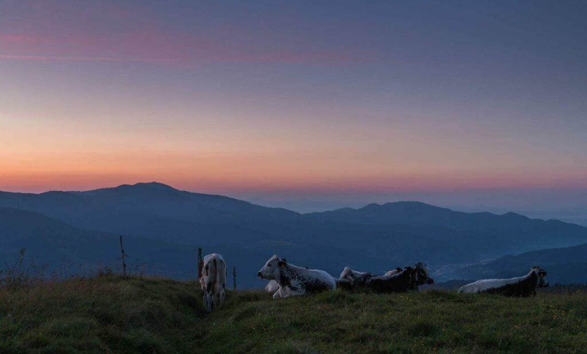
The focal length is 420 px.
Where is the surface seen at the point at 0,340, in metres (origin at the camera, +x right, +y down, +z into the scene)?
(-5.65, 3.15, 8.12)

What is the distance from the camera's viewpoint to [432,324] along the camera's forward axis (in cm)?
1074

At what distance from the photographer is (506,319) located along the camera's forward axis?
37.4 ft

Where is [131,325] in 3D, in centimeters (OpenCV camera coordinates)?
(-427, 390, 1110)

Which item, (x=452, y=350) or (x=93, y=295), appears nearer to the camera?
(x=452, y=350)

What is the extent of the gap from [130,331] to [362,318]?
19.7 ft

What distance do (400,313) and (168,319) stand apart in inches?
295

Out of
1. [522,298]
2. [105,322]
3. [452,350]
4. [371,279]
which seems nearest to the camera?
[452,350]

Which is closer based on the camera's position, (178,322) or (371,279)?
(178,322)

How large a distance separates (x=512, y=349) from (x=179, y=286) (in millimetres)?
14336

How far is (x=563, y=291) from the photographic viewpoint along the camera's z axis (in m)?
19.2

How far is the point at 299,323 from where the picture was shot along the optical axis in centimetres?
1177

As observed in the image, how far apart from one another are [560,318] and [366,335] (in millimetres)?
5530

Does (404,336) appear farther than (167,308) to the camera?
No

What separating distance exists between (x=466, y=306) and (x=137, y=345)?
9917 millimetres

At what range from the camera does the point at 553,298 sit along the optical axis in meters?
15.1

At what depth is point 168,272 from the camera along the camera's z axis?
2305 centimetres

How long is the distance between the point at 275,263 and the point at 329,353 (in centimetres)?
958

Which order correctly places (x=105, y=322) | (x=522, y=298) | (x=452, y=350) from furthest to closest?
(x=522, y=298) → (x=105, y=322) → (x=452, y=350)

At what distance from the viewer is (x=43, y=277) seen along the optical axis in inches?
616

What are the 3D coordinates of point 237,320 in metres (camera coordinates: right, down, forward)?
(-1.80, 4.60, 13.54)

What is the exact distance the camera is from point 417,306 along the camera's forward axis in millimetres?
13188

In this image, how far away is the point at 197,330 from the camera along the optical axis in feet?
46.1
